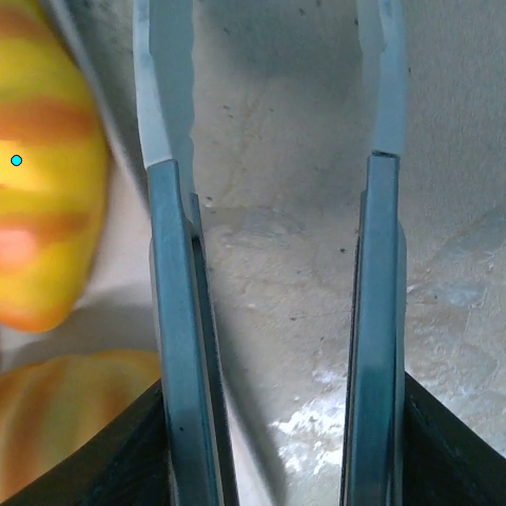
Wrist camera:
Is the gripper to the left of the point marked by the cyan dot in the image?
No.
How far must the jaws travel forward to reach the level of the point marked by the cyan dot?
1.8 inches.
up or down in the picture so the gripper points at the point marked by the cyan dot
Up.
